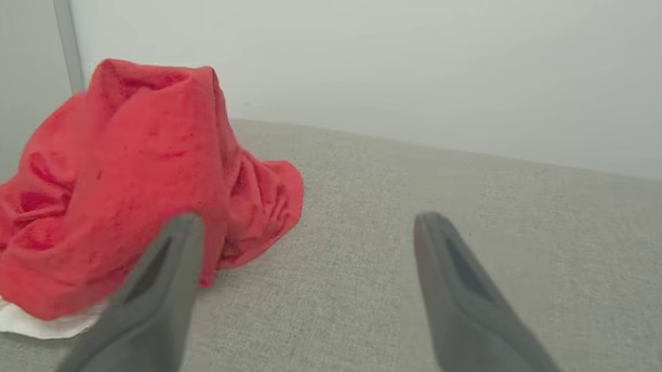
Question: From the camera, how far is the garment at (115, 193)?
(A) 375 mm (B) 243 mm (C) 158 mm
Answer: (B) 243 mm

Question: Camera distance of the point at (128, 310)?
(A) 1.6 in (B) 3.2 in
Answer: (B) 3.2 in

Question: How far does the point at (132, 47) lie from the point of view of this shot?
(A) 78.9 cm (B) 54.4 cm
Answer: (A) 78.9 cm

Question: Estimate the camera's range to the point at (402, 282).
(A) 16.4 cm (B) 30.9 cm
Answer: (B) 30.9 cm

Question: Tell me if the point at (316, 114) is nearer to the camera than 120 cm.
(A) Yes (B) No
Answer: (A) Yes

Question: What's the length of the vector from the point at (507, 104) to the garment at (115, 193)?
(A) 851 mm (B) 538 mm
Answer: (B) 538 mm

